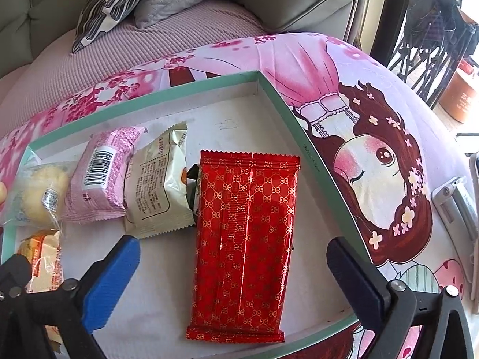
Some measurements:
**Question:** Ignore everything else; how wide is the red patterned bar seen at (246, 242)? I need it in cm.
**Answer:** It's about 5.4 centimetres across.

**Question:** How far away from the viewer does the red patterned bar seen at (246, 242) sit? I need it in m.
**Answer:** The camera is 0.122 metres from the red patterned bar seen at (246, 242).

